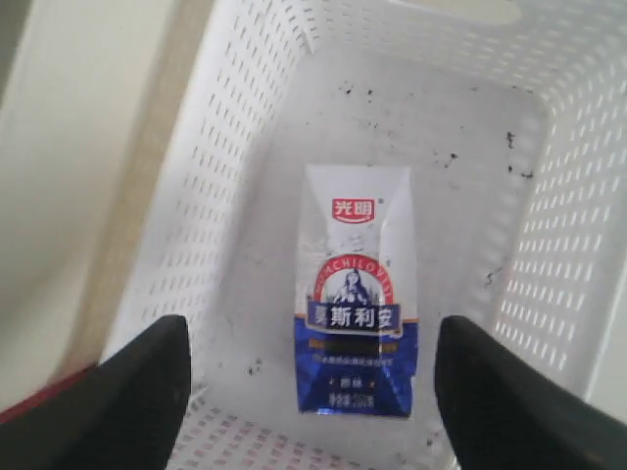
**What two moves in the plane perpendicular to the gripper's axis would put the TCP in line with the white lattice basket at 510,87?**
right 0.094 m, then up 0.050 m

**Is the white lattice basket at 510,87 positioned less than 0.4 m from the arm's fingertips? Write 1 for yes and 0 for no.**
1

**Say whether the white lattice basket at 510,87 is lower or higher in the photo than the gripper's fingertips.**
higher

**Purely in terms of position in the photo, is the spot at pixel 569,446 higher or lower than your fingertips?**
lower

